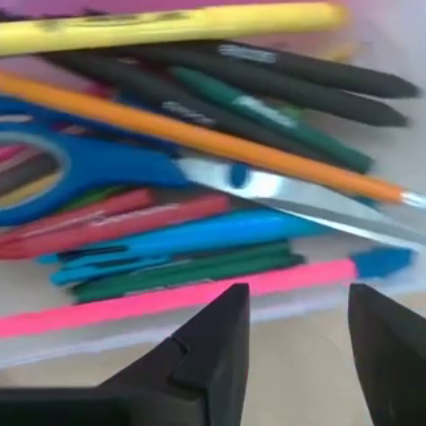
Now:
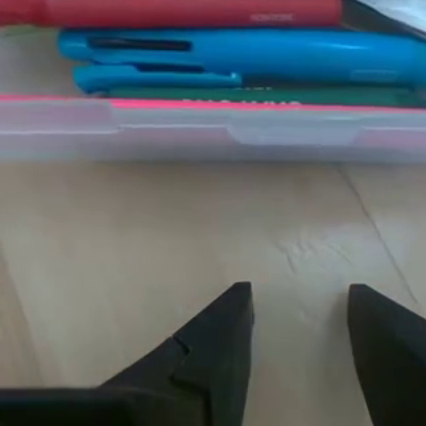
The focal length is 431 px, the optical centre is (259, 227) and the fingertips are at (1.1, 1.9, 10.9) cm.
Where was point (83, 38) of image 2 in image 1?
[53, 255]
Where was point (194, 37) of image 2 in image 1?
[130, 241]
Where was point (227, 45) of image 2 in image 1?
[155, 240]
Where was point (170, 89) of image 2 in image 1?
[121, 274]
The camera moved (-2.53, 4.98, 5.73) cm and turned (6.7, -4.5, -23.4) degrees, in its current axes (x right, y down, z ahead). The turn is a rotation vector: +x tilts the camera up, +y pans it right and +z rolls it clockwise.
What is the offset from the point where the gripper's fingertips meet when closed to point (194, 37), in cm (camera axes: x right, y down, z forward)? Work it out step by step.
In image 1: (130, 241)
Lens distortion: small
With the camera's turn undone = (130, 241) rotated by (-6.7, 4.5, 23.4) degrees = (160, 245)
Parallax in y = 245 - 37 = 208 px
Pixels from centre = 245 - 227 = 18 px
Depth = (focal length * move down - pixels from centre * move ahead) / parallax = (431 * 4.98 - 18 * 5.73) / 208 = (2146.38 - 103.14) / 208 = 2043.24 / 208 = 9.8 cm
Right of the camera = (x - centre x) * depth / focal length = (194 - 259) * 9.8 / 431 = -1.5 cm
Down from the camera = (y - centre y) * depth / focal length = (37 - 227) * 9.8 / 431 = -4.3 cm
Offset = (right, down, depth) - fingertips = (-1.5, -4.3, 9.8) - (1.1, 1.9, 10.9) = (-2.6, -6.2, -1.1) cm
Would the fingertips close on that exact spot? no
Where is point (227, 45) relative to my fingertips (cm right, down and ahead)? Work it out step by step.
In image 1: (155, 240)
Lens distortion: small
With the camera's turn undone = (155, 240) rotated by (-6.7, 4.5, 23.4) degrees = (182, 254)
Parallax in y = 254 - 45 = 209 px
Pixels from centre = 254 - 227 = 27 px
Depth = (focal length * move down - pixels from centre * move ahead) / parallax = (431 * 4.98 - 27 * 5.73) / 209 = (2146.38 - 154.71) / 209 = 1991.67 / 209 = 9.5 cm
Right of the camera = (x - centre x) * depth / focal length = (227 - 259) * 9.5 / 431 = -0.7 cm
Down from the camera = (y - centre y) * depth / focal length = (45 - 227) * 9.5 / 431 = -4.0 cm
Offset = (right, down, depth) - fingertips = (-0.7, -4.0, 9.5) - (1.1, 1.9, 10.9) = (-1.8, -5.9, -1.4) cm
Would the fingertips close on that exact spot? no
